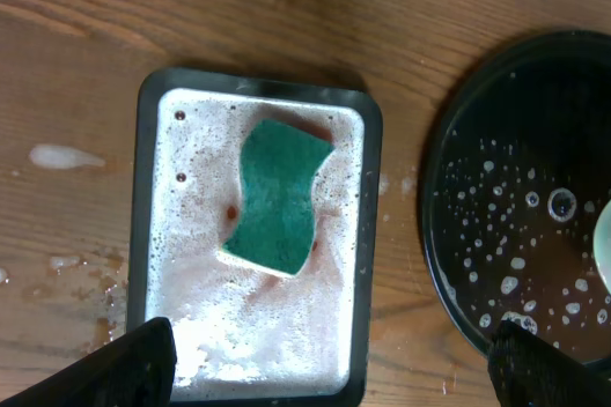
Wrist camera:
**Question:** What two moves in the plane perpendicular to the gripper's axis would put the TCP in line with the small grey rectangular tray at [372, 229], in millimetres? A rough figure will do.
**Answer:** 35 to the right / 95 down

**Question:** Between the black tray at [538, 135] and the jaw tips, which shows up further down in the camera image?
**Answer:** the jaw tips

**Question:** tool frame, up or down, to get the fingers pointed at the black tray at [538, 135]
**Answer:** down

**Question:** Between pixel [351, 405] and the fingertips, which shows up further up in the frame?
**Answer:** the fingertips

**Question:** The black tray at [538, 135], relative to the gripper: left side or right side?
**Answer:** right

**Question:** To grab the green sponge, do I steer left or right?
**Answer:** left

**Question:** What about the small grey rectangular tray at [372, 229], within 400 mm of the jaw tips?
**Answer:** yes

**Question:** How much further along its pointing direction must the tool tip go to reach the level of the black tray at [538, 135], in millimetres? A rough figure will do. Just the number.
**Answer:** 304

